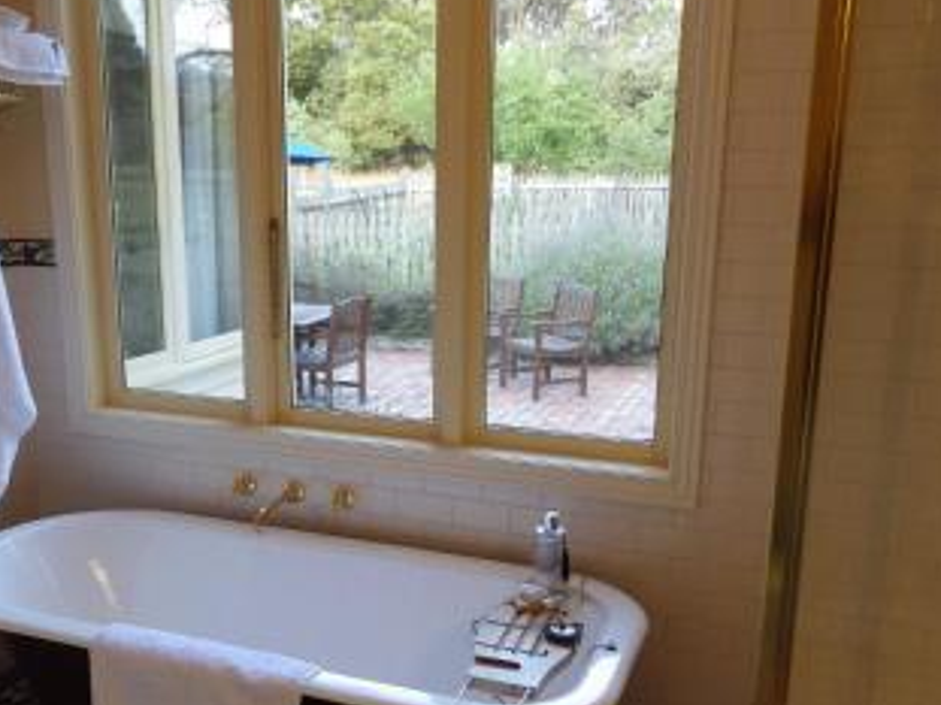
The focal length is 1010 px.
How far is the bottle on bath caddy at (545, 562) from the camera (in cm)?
256.6
